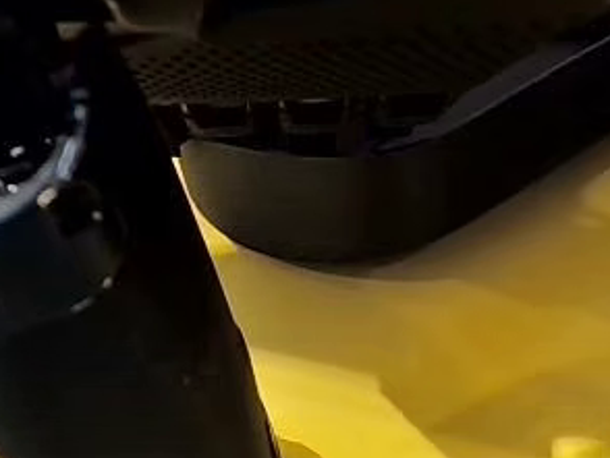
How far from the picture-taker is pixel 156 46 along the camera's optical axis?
0.06m

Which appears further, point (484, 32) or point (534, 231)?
point (534, 231)

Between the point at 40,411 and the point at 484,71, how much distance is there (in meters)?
0.05

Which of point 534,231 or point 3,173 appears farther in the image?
point 534,231

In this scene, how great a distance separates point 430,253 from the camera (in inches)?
8.44

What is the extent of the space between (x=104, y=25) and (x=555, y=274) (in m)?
0.17

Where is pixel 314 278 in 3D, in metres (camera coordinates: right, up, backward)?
(0.003, -0.016, -0.209)

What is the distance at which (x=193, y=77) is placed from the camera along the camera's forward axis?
70 millimetres

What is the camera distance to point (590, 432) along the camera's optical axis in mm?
140

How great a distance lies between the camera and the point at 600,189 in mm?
243

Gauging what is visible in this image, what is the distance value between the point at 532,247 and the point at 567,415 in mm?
77

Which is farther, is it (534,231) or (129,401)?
(534,231)

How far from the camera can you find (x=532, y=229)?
223 millimetres

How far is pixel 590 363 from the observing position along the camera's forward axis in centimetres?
16.1

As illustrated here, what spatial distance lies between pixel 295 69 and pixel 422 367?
116 mm

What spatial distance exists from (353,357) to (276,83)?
0.11 meters

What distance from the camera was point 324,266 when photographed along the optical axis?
21.5 centimetres

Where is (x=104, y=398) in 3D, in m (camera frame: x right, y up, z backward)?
(-0.019, -0.016, -0.056)

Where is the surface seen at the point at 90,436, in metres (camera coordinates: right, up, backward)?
(-0.021, -0.020, -0.057)

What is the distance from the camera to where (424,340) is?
174mm
